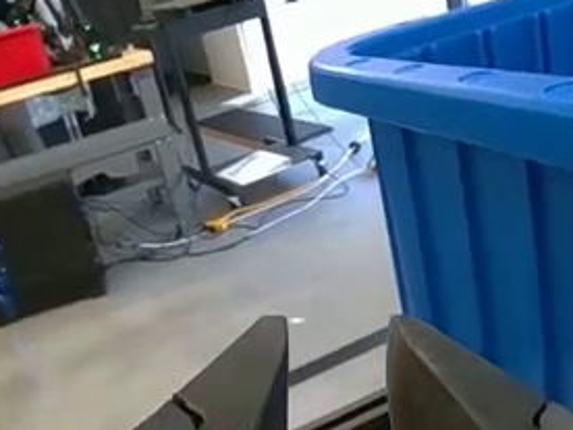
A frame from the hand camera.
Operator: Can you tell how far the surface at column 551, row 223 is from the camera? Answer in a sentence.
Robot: It's about 0.18m away.
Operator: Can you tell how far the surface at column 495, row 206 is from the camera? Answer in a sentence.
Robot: It's about 0.20m away.
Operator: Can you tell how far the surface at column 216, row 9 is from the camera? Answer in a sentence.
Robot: It's about 3.19m away.
